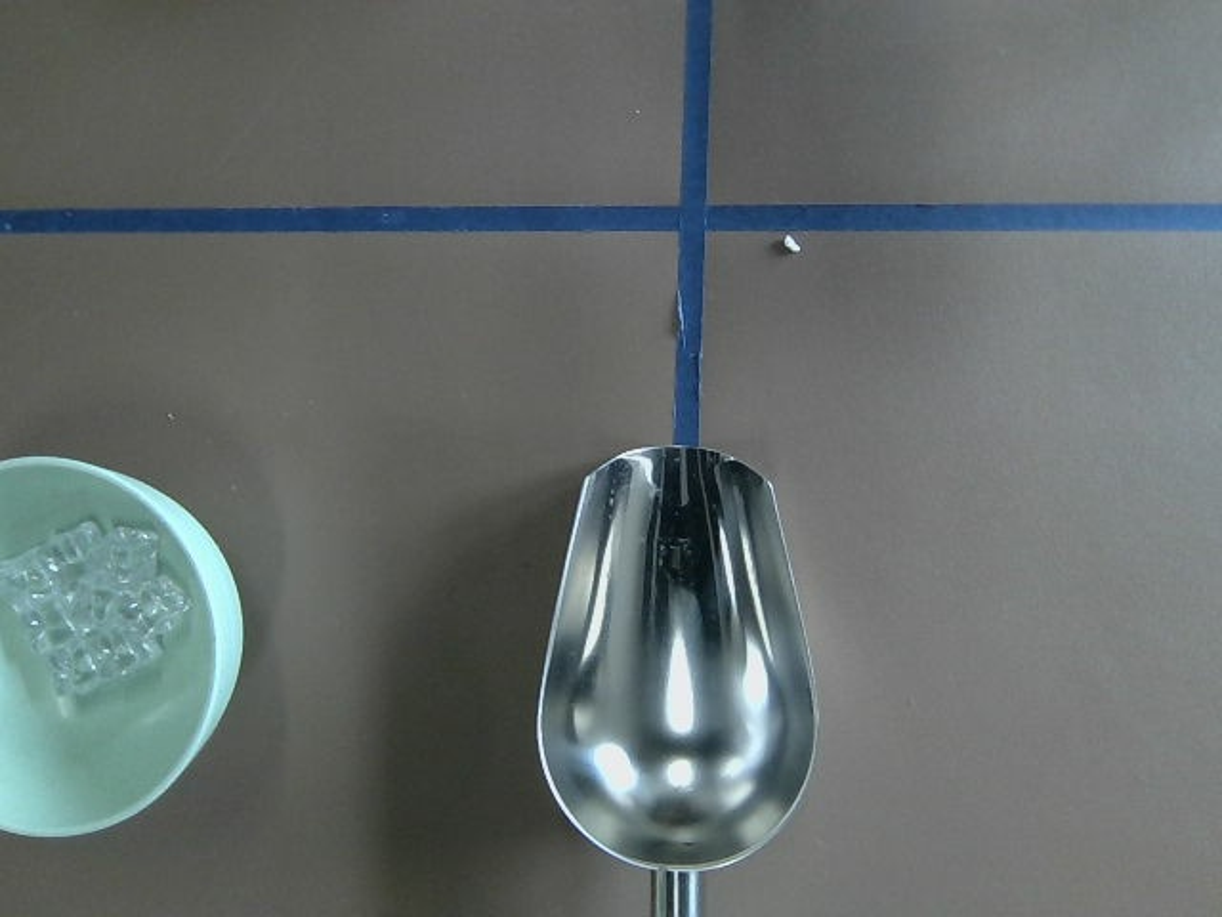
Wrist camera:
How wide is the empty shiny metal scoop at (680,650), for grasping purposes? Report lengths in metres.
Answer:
I'd estimate 0.095 m.
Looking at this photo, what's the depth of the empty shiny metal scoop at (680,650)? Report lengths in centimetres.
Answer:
Around 32.3 cm.
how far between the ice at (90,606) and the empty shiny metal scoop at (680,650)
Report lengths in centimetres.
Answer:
~24.1 cm
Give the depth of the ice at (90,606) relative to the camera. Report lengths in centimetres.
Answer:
Close to 35.9 cm.
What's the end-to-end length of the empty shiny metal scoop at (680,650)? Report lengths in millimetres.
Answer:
around 149 mm
